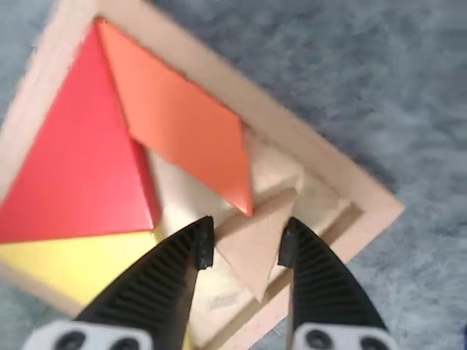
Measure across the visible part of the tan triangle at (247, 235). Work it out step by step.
True size ≈ 2.4 cm
Edge pixels: (218, 225), (278, 246)
Size in the image = √((278 − 218)² + (246 − 225)²) = 64 px
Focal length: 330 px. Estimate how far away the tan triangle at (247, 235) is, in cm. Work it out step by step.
Distance = focal length × true size ÷ size in the image = 330 × 2.4 ÷ 64 = 12.4 cm
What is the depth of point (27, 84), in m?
0.105
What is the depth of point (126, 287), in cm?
8.7
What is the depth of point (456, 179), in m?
0.112
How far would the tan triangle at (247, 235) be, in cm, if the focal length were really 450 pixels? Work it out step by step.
Distance = focal length × true size ÷ size in the image = 450 × 2.4 ÷ 64 = 16.9 cm
